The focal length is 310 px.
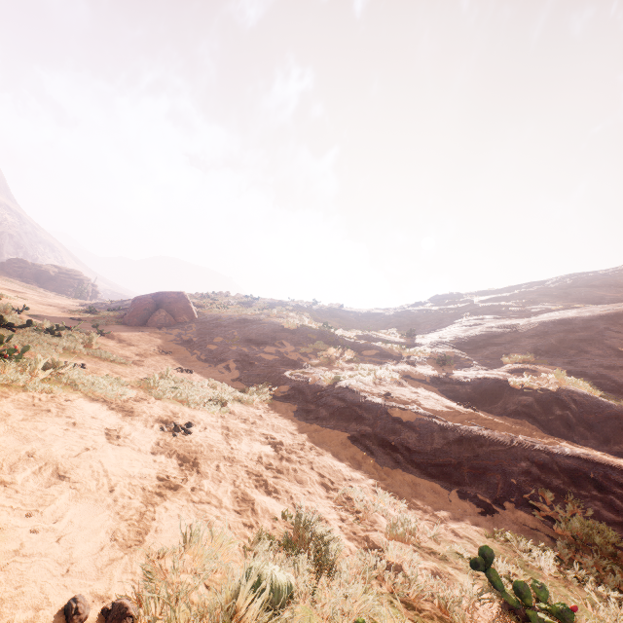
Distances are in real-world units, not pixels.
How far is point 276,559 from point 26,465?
7.62 ft

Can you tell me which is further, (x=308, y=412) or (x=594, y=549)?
(x=308, y=412)

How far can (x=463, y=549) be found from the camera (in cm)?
351

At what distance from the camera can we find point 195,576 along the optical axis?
6.52 ft

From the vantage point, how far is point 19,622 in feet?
4.88

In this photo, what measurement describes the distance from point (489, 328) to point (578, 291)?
1463cm

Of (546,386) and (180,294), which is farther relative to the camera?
(180,294)

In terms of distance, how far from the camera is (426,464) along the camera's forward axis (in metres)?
5.66

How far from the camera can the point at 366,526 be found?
368 cm

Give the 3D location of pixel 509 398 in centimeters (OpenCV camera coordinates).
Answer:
(532, 234, 836)

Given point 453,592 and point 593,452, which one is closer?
point 453,592

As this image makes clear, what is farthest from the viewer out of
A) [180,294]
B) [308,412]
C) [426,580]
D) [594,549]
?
[180,294]

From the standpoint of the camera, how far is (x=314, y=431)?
6762mm

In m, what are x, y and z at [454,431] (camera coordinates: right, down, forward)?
(2.88, 2.42, 6.28)

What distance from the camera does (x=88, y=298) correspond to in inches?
2382

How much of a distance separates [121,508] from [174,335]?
549 inches

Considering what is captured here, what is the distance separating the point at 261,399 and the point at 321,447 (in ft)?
9.77

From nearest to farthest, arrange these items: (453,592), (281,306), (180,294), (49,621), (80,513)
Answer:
(49,621) → (80,513) → (453,592) → (180,294) → (281,306)

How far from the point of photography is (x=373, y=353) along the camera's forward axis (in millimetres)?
13758

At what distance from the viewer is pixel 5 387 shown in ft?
14.0

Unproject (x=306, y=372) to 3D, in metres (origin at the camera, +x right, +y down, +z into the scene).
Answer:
(-0.18, 2.04, 10.42)

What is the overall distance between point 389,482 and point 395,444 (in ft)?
3.97

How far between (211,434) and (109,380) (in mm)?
2659
